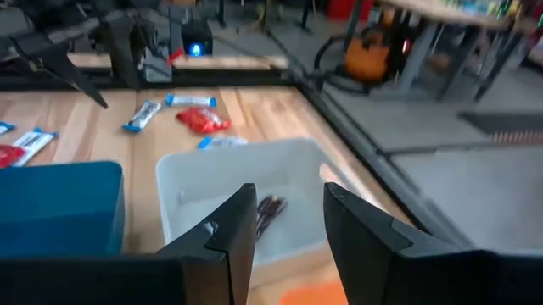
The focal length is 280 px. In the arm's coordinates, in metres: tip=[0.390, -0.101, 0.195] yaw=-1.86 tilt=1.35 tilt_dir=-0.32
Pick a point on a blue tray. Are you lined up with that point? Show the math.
Blue tray: pixel (63, 198)
Where the gripper would land if it went straight down: below the image
Error right in the image ≈ -0.212 m
Error up in the image ≈ 0.135 m
Image right, in the arm's axes = (cos(yaw), sin(yaw)) = (cos(-1.86), sin(-1.86)) = (-0.285, -0.958)
Image up, in the arm's axes = (-sin(yaw), cos(yaw)) = (0.958, -0.285)
Move = error right × image right + error up × image up = -0.212 × (-0.285, -0.958) + 0.135 × (0.958, -0.285) = (0.190, 0.165) m
Target = tip + move = (0.390, -0.101) + (0.190, 0.165) = (0.580, 0.064) m
Distance to move = √(0.190² + 0.165²) = 0.252 m
Lined up (within 0.02 m)? 0.252 ≥ 0.02, so no
